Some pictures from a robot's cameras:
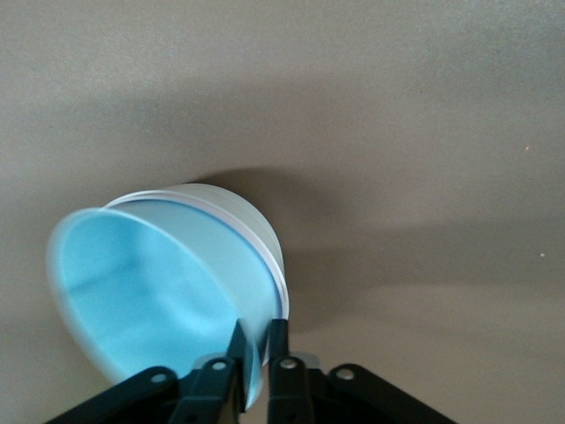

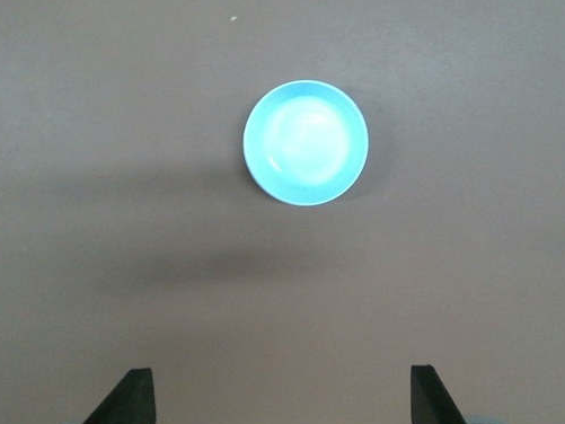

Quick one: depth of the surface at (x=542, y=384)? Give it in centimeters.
49.5 centimeters

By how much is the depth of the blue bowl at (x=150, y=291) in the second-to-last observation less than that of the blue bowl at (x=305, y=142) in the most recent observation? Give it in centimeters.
24.7 centimeters

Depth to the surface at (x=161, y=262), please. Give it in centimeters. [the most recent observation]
49.5 centimeters

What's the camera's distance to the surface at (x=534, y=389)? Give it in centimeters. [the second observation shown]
49.7 centimeters

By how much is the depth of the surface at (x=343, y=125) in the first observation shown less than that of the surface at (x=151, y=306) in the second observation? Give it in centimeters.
33.1 centimeters

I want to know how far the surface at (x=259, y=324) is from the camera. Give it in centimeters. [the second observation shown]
50.3 centimeters

